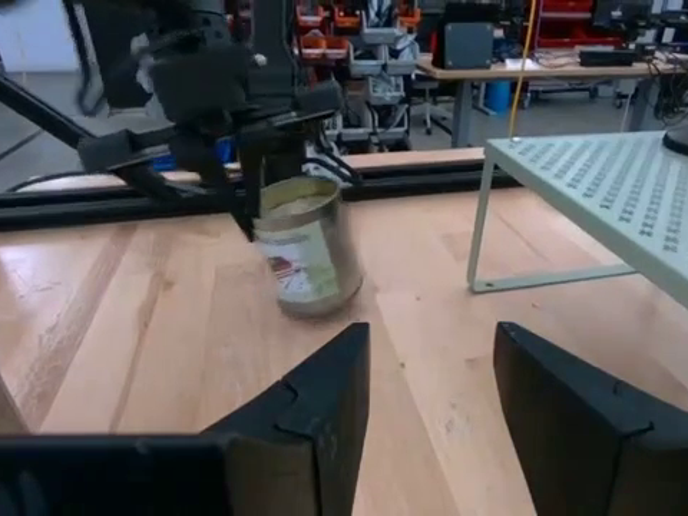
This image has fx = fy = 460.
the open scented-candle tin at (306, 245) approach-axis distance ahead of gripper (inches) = 9.0
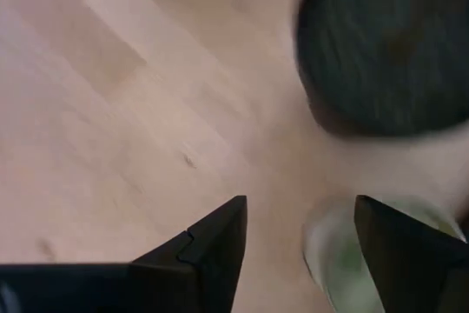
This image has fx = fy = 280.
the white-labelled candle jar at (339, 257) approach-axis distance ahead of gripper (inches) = 3.3
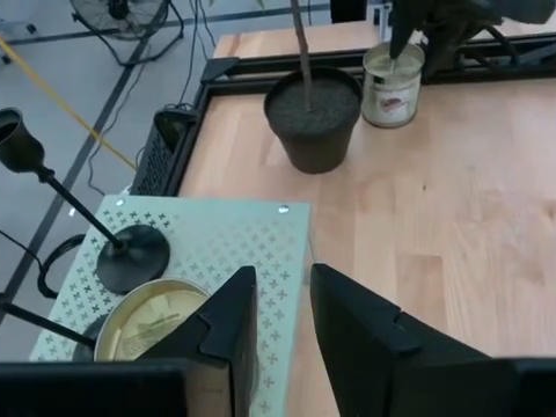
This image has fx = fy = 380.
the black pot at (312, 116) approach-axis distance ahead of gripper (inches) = 14.5
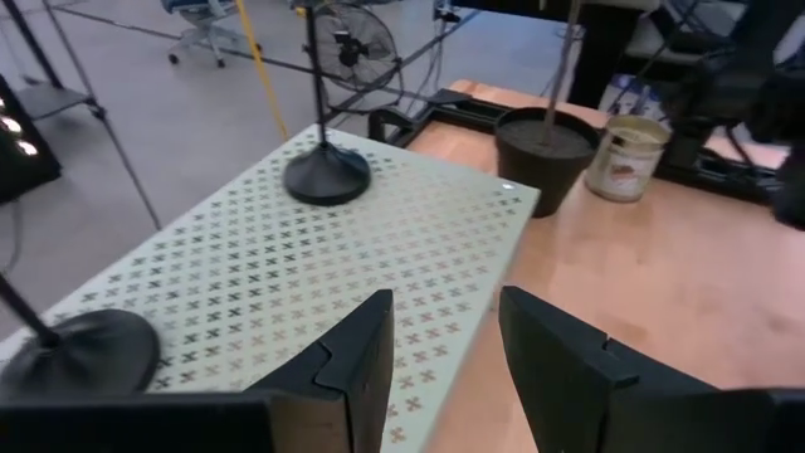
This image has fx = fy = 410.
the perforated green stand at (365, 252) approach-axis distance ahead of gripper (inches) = 5.7
